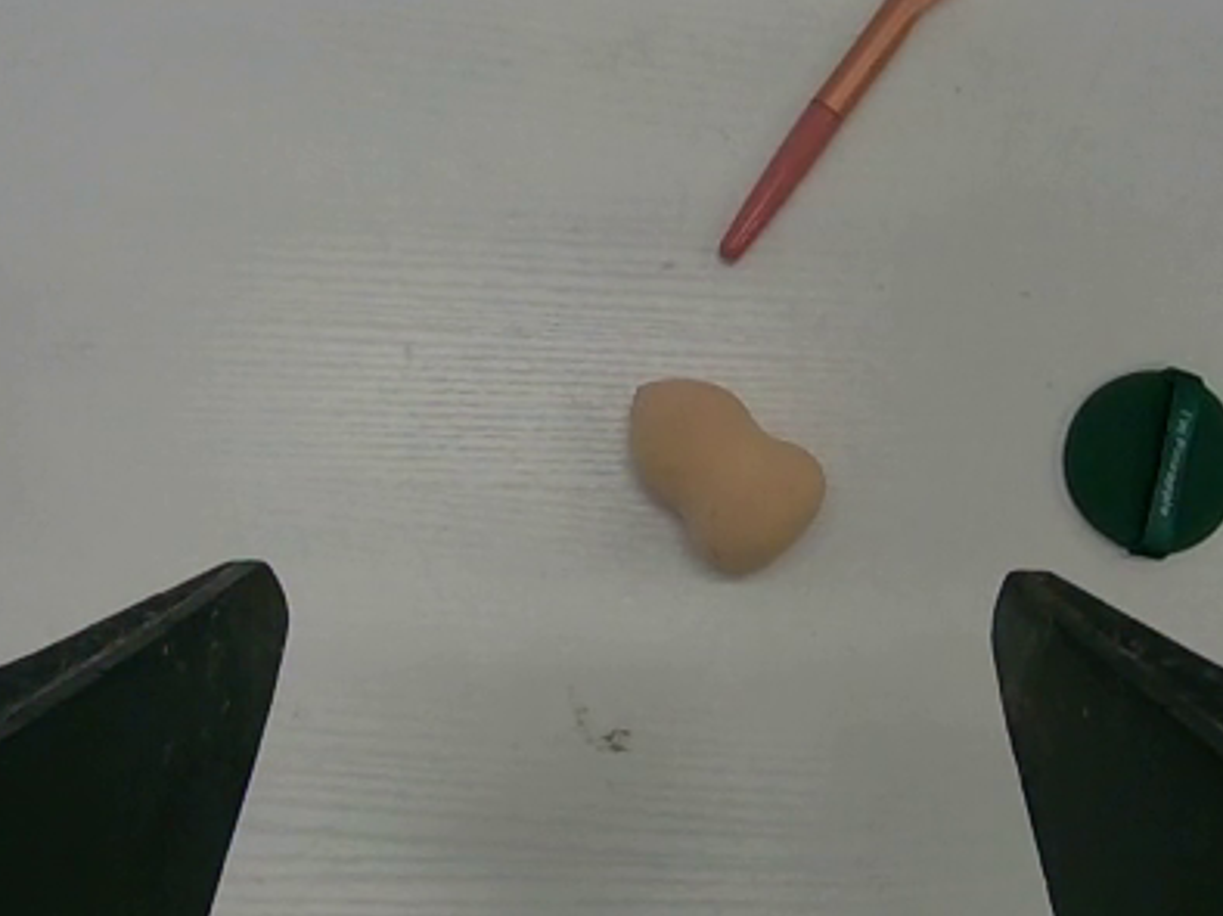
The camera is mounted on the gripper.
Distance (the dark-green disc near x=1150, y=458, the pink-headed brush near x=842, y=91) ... 13 centimeters.
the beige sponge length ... 5 centimeters.
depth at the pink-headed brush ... 34 centimeters.
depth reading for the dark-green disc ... 34 centimeters.
